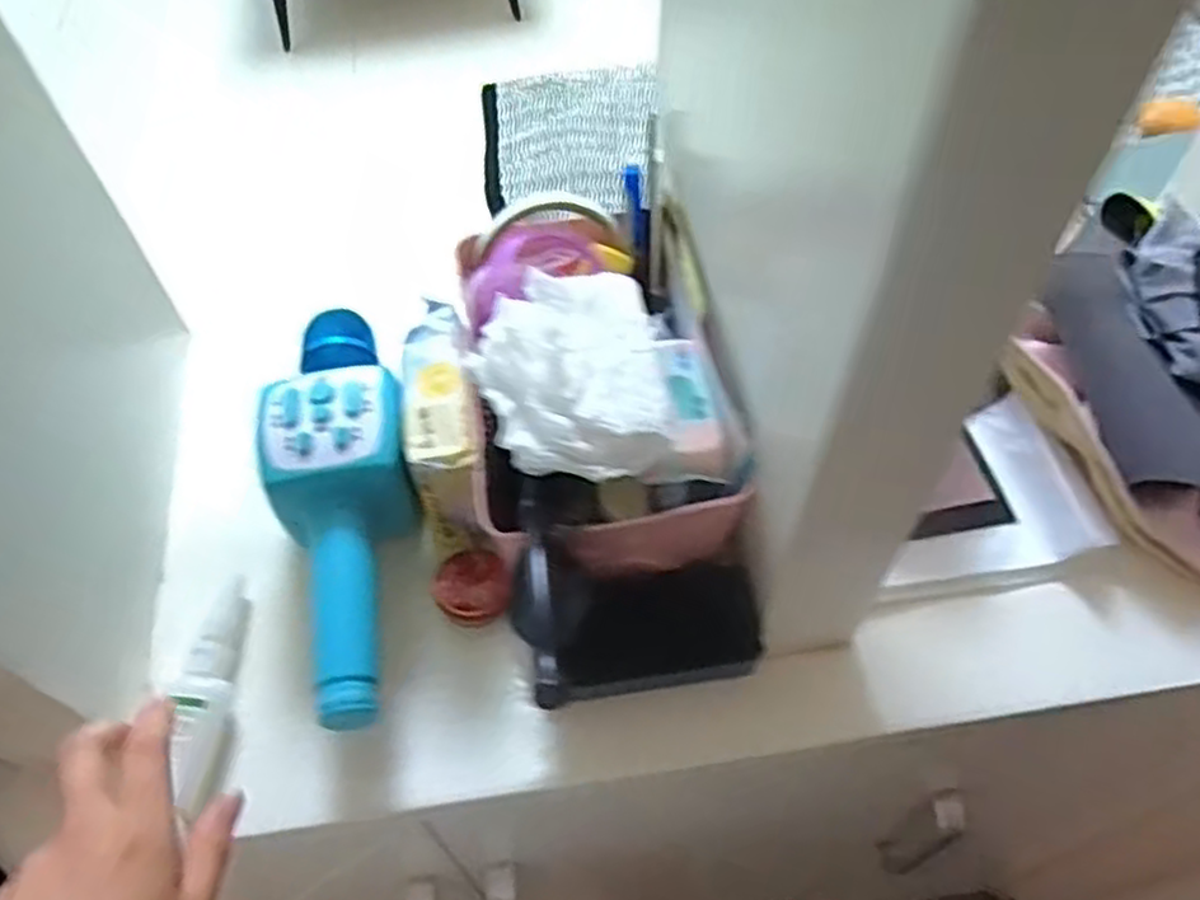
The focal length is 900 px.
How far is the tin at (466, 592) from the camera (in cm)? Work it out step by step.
Opposite edges: (431, 587), (510, 587)
Physical size ~ 4.2 cm
Size in the image = 510 - 431 = 79 px
Depth = focal length * physical size / size in the image = 900 * 4.2 / 79 = 47.8 cm
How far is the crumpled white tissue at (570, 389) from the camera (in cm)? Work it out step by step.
Opposite edges: (597, 274), (597, 483)
Physical size ~ 9.6 cm
Size in the image = 483 - 274 = 209 px
Depth = focal length * physical size / size in the image = 900 * 9.6 / 209 = 41.3 cm
